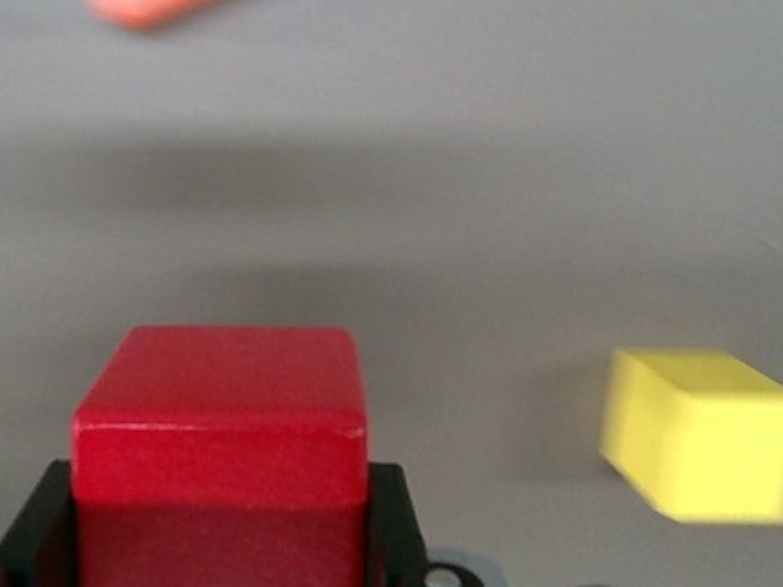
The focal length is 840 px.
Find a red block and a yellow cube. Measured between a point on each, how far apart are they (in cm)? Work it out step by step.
Red block: pixel (222, 527), depth ≈ 14.1 cm
Yellow cube: pixel (708, 435), depth ≈ 30.2 cm
Gap across the image ≈ 17.0 cm
Depth gap = 30.2 - 14.1 = 16.1 cm
Total distance = √(gap across the image² + depth gap²) = √(17.0² + 16.1²) = 23.4 cm
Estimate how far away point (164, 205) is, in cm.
31.5
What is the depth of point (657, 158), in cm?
32.9
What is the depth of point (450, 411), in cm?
34.5
